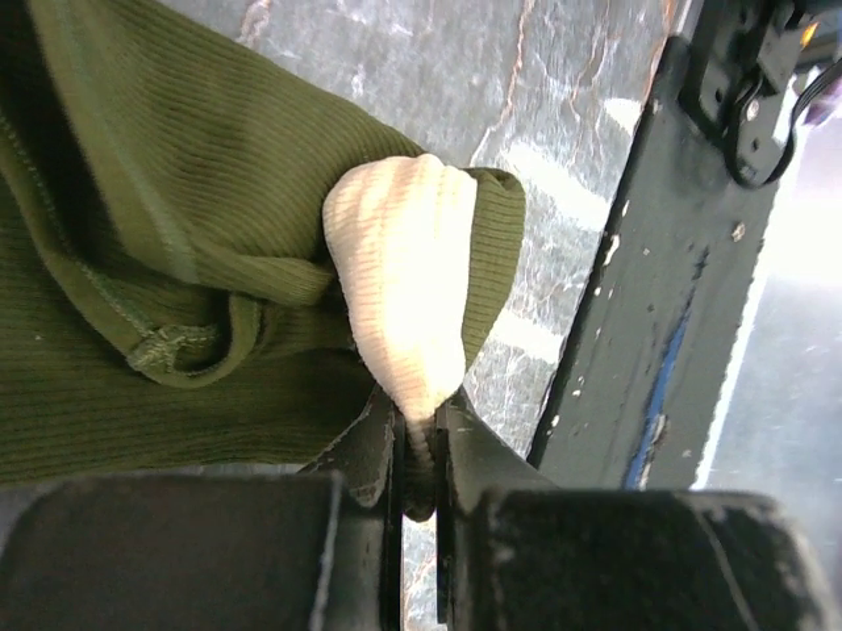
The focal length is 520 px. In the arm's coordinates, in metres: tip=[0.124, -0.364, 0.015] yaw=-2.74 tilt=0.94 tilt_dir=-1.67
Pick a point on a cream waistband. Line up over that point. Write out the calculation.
Cream waistband: at (395, 289)
Going straight down, the gripper lands at: (404, 376)
Offset right in the image ≈ -0.026 m
Offset up in the image ≈ 0.028 m
Image right, in the arm's axes = (cos(yaw), sin(yaw)) = (cos(-2.74), sin(-2.74)) = (-0.920, -0.391)
Image up, in the arm's axes = (-sin(yaw), cos(yaw)) = (0.391, -0.920)
Move = offset right × image right + offset up × image up = -0.026 × (-0.920, -0.391) + 0.028 × (0.391, -0.920) = (0.035, -0.016) m
New position = tip + move = (0.124, -0.364) + (0.035, -0.016) = (0.159, -0.380) m
Length of the move = √(0.035² + (-0.016)²) = 0.038 m
Lined up to begin with (within 0.02 m)? 0.038 ≥ 0.02, so no
